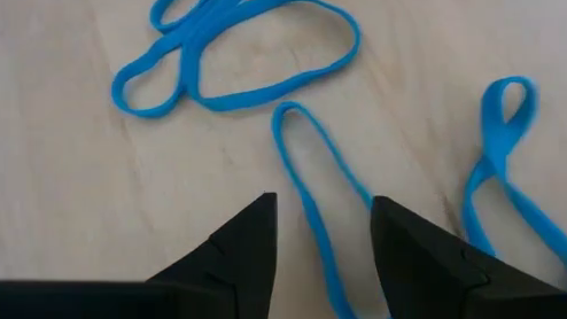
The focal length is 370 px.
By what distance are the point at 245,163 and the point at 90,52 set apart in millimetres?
91

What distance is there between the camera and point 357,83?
13.6 cm

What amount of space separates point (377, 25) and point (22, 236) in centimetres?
16.1

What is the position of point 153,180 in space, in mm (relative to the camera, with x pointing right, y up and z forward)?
(-50, -8, 143)

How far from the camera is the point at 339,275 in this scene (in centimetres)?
12.1

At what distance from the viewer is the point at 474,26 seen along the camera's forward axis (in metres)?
0.132

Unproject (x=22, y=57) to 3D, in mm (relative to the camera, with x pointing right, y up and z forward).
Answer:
(-121, 47, 170)

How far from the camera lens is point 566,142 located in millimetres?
117

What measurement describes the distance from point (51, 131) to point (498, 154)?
0.563ft

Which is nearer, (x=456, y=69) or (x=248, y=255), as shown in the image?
(x=248, y=255)

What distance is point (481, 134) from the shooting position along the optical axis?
123 mm

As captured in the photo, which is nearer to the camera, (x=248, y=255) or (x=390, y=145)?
(x=248, y=255)

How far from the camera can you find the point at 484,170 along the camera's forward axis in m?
0.116

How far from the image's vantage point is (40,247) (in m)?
0.145

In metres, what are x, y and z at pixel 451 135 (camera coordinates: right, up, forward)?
(0.057, 0.008, 0.125)

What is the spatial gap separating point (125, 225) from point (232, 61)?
0.075m

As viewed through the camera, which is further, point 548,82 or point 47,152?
point 47,152

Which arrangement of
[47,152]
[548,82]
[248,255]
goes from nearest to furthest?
[248,255] < [548,82] < [47,152]

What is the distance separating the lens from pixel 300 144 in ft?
0.442

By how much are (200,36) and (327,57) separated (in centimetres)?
5.2

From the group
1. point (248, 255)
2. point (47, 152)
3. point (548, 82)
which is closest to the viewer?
point (248, 255)

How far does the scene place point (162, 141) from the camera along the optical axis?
0.478 feet

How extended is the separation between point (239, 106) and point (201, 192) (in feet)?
0.114
